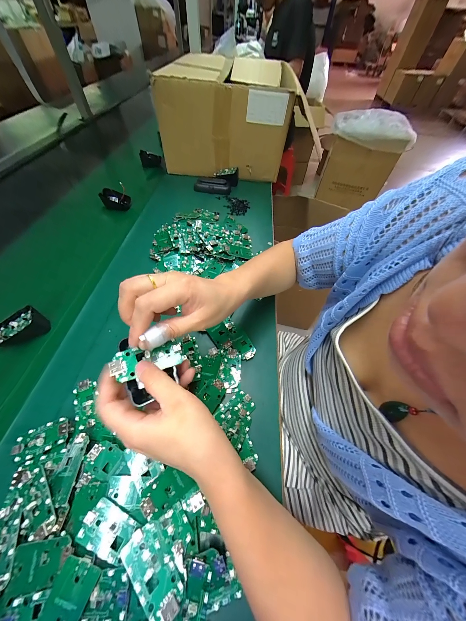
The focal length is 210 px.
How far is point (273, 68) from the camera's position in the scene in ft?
2.40

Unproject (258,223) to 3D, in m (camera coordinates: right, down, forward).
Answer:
(0.068, -0.233, 0.551)

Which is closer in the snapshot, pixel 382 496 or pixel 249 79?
pixel 382 496

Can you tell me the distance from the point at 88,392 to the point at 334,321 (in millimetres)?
349

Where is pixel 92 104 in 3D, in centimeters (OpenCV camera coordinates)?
(-84.4, -124.3, 123.6)

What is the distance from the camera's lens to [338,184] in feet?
5.84

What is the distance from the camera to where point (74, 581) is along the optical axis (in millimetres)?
173

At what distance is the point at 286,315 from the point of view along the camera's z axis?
3.921 ft

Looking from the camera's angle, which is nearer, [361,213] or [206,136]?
[361,213]

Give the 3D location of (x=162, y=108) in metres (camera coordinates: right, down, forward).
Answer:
(-0.183, -0.523, 0.532)

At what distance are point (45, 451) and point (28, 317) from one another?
0.658ft

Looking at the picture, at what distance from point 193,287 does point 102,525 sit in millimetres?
240

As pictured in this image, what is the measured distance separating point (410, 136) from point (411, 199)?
2.12 meters

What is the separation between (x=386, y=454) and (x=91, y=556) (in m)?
0.28

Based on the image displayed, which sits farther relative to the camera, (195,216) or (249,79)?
(249,79)

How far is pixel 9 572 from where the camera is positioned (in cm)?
18.5

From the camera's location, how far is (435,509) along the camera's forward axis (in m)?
0.13

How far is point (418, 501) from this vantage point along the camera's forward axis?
13.9 cm

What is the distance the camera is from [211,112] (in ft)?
1.72

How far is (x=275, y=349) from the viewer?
33.9cm

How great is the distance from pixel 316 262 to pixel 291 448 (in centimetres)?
31.3

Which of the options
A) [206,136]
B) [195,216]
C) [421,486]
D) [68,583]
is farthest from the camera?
[206,136]

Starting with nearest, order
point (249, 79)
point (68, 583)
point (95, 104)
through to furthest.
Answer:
1. point (68, 583)
2. point (249, 79)
3. point (95, 104)
